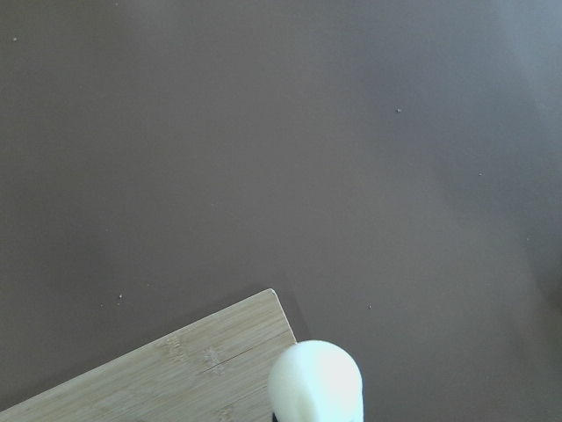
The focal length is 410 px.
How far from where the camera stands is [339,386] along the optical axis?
0.150 m

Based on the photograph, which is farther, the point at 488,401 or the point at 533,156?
the point at 533,156

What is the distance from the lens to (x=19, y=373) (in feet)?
0.974

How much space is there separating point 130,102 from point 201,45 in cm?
7.5

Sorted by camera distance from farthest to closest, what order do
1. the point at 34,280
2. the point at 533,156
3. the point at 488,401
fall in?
the point at 533,156
the point at 488,401
the point at 34,280

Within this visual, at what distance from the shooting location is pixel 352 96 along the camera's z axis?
1.177ft

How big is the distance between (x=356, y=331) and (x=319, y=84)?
8.39 inches

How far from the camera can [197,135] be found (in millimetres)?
332

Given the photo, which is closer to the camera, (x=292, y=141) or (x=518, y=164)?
(x=292, y=141)

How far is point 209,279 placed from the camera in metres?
0.326

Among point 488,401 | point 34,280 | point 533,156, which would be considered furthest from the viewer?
point 533,156

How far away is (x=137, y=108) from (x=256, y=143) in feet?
0.323

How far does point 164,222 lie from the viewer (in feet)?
1.060

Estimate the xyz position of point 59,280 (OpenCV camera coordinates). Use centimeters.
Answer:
(-16.7, 5.1, 30.6)

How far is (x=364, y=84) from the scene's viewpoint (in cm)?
36.2

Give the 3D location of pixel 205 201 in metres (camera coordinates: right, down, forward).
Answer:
(-0.062, -0.009, 0.330)

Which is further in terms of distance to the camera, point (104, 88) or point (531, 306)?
point (531, 306)

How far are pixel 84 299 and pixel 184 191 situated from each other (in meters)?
0.111

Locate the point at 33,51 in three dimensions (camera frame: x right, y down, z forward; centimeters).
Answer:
(-19.1, -12.5, 31.4)

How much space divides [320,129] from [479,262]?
0.188m

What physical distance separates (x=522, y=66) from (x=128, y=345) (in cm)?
43.3

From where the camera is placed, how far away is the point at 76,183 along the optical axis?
1.027ft

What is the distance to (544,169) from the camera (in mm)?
389
